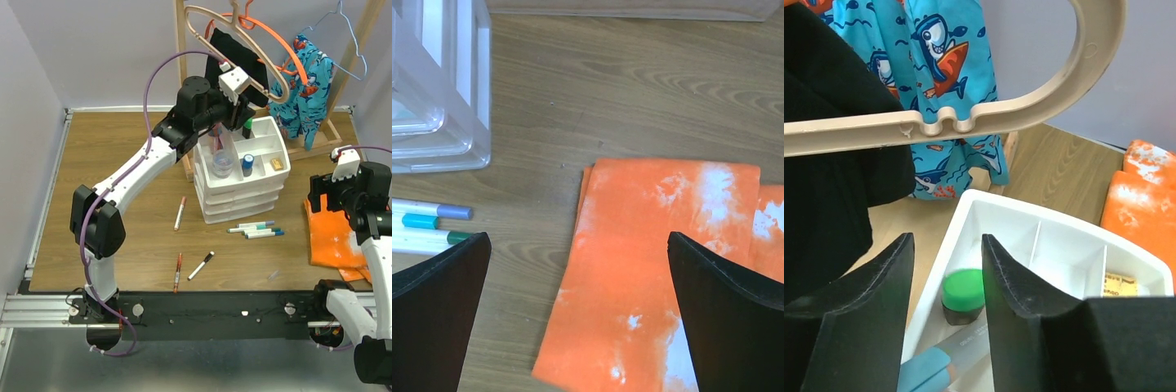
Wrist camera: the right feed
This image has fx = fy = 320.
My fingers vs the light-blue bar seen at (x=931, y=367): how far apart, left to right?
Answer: 0.9 cm left.
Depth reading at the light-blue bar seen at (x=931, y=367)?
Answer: ~16.5 cm.
